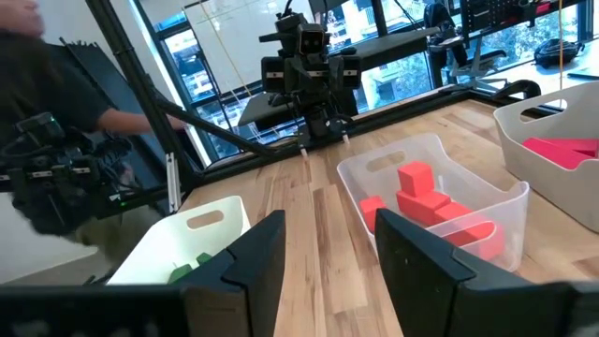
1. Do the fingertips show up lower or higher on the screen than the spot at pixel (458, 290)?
Higher.
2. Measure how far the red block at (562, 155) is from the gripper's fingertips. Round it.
36 cm.
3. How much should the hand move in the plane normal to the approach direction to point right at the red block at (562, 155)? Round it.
28 cm right, 5 cm down.
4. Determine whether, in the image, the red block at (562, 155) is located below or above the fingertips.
Above.
